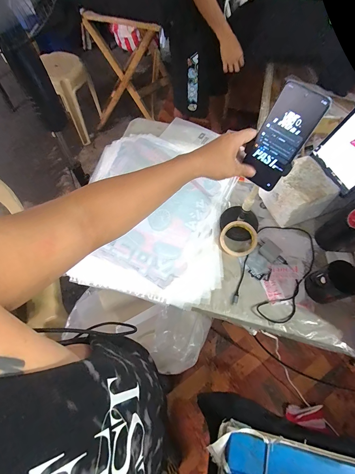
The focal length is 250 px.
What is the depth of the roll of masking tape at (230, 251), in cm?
67.6
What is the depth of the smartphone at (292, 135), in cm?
42.6
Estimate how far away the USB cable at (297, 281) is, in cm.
65.2
